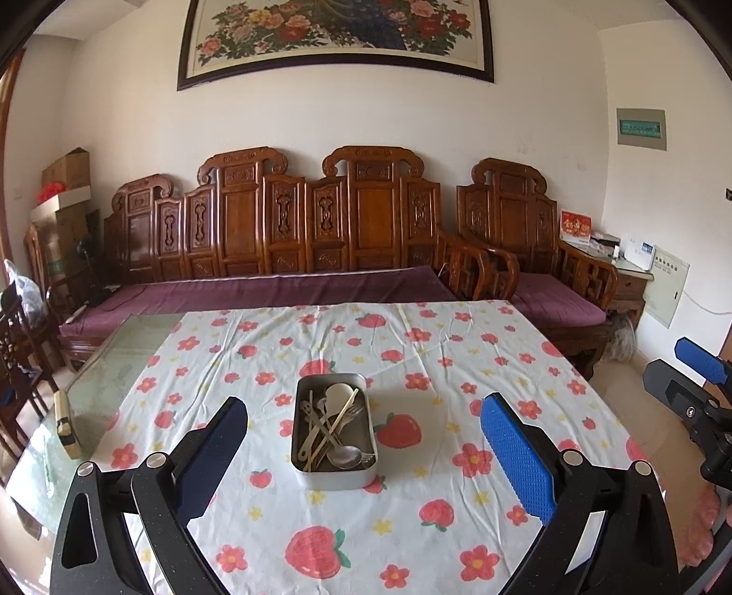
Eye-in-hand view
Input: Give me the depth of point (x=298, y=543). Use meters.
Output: About 0.266 m.
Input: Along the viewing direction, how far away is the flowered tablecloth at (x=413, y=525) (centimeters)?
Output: That's 29.6 cm.
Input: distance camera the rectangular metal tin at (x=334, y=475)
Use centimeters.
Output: 32.7 cm.
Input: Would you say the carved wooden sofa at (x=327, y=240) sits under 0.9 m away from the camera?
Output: No.
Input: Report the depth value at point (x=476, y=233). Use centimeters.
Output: The depth is 148.7 cm.
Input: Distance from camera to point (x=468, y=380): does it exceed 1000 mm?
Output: No.
